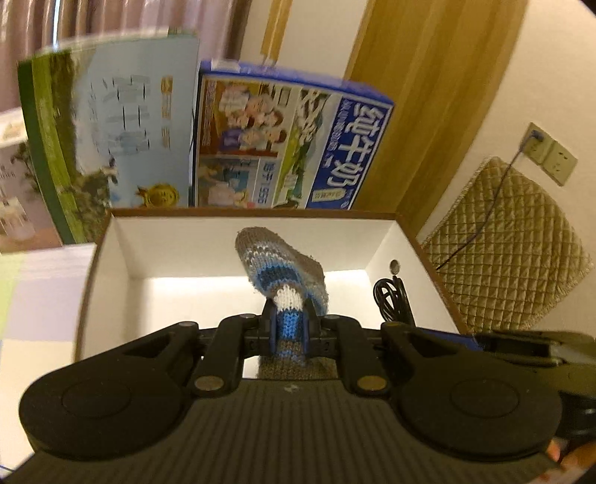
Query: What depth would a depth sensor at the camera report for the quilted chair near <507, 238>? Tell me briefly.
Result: I'd estimate 556 mm.
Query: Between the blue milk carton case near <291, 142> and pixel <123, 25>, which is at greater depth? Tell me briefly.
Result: Farther: pixel <123, 25>
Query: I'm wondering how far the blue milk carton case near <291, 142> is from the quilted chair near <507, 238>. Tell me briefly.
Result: Roughly 604 mm.
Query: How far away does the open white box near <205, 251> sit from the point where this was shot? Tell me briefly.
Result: Its depth is about 306 mm.
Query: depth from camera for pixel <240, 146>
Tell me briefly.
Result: 356 mm from the camera.
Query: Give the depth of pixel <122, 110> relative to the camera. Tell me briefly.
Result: About 225 mm from the camera.
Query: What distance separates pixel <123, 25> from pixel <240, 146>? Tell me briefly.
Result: Best guess: 995 mm.
